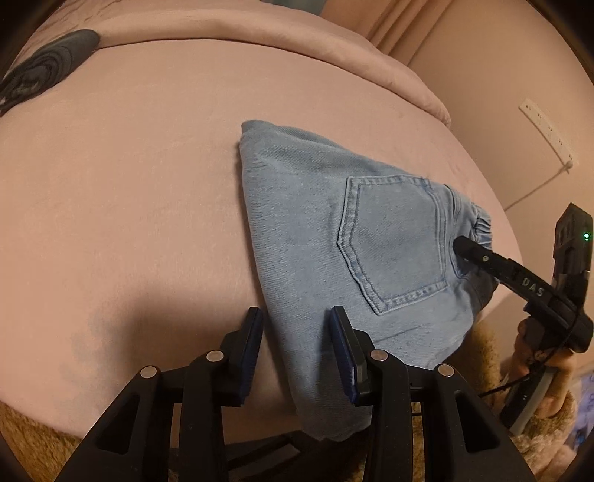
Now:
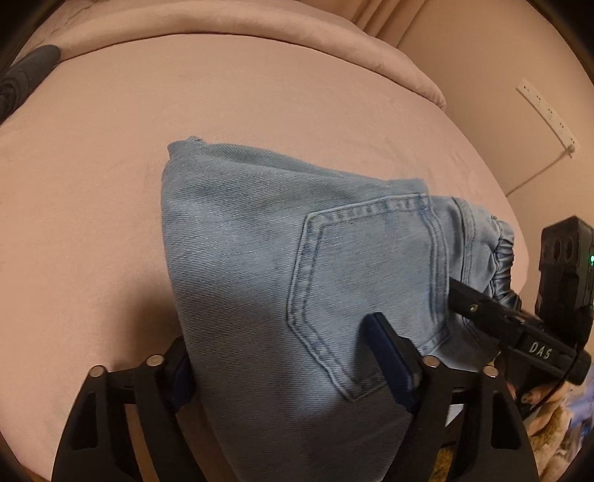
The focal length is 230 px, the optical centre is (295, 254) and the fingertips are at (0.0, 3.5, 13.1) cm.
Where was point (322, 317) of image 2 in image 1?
[363, 244]
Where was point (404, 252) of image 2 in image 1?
[417, 208]
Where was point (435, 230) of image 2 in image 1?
[436, 198]
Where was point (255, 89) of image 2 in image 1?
[287, 96]
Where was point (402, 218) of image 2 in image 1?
[412, 187]
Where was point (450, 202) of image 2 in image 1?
[444, 186]
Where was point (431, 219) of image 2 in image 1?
[432, 192]
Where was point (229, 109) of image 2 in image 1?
[268, 109]
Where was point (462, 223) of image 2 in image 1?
[453, 200]
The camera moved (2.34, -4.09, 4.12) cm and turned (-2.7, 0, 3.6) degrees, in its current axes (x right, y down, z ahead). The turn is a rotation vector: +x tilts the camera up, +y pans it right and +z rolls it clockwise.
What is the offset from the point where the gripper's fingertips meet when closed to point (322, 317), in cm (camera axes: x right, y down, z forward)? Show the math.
Same point in image 1: (363, 244)
Lens distortion: small
Without the rotation = (363, 244) rotated by (2.7, 0, -3.6) degrees = (362, 229)
Shift in y = 229 - 317 = -88 px
Pixels from centre = 229 - 254 = -25 px
Depth = (focal length * move down - pixels from centre * move ahead) / shift = (230 * (-4.09) - (-25) * 4.12) / (-88) = (-940.7 - (-103)) / (-88) = -837.7 / (-88) = 9.5 cm
Right of the camera = (x - centre x) * depth / focal length = (322 - 295) * 9.5 / 230 = 1.1 cm
Down from the camera = (y - centre y) * depth / focal length = (317 - 254) * 9.5 / 230 = 2.6 cm
Offset = (right, down, depth) - fingertips = (1.1, 2.6, 9.5) - (0.0, 3.5, 13.1) = (1.1, -0.9, -3.6) cm
Is that point where the fingertips would close? maybe
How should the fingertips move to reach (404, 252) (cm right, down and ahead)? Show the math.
Same point in image 1: (417, 208)
Lens distortion: too large to triangulate
Estimated depth ~ 11.2 cm
Right of the camera ~ 5.8 cm
Down from the camera ~ -0.1 cm
Offset = (right, down, depth) - fingertips = (5.8, -0.1, 11.2) - (0.0, 3.5, 13.1) = (5.8, -3.6, -1.9) cm
Is that point where the fingertips would close? no
